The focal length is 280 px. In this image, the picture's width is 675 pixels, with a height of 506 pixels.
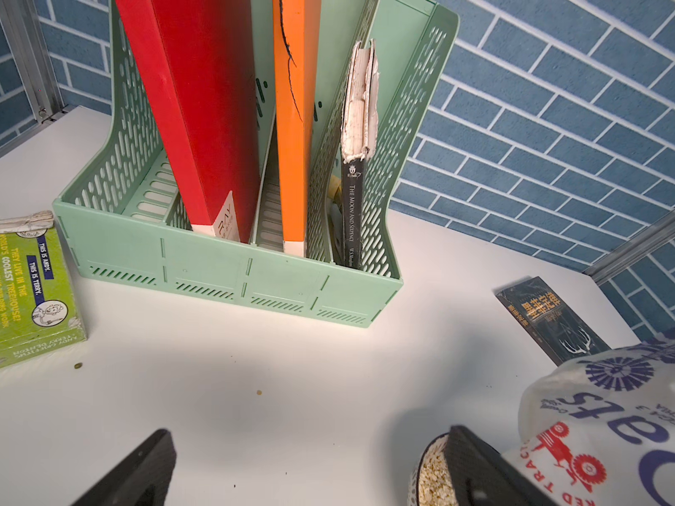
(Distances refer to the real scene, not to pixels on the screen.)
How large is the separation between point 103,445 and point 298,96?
273mm

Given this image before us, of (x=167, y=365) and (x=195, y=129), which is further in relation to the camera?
(x=167, y=365)

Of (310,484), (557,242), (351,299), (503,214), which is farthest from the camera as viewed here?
(557,242)

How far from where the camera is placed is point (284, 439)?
24.2 cm

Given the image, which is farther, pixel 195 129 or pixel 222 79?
pixel 222 79

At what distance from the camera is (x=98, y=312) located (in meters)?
0.247

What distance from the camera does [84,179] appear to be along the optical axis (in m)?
0.244

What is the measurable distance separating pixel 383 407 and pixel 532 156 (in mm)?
497

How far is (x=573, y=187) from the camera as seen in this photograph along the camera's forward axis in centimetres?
59.9

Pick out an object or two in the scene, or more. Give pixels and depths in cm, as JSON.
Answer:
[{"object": "bowl", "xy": [435, 482], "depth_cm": 22.4}]

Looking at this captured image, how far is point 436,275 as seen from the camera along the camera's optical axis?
492mm

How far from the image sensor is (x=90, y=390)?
20.6cm

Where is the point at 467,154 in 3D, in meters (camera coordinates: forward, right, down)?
(0.541, 0.227, -0.162)

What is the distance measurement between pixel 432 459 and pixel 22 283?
0.371m

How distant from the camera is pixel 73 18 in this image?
390 mm

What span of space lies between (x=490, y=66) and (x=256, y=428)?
0.537m

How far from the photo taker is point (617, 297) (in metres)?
0.704

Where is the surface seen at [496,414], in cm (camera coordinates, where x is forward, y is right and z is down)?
(35.4, 19.0, 18.4)
